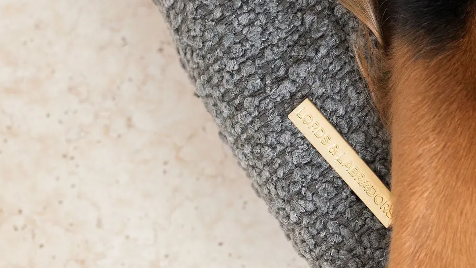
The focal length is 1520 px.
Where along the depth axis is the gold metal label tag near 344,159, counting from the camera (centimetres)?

46.0

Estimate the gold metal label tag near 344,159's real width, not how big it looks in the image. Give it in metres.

0.008

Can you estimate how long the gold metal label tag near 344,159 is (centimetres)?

4.6

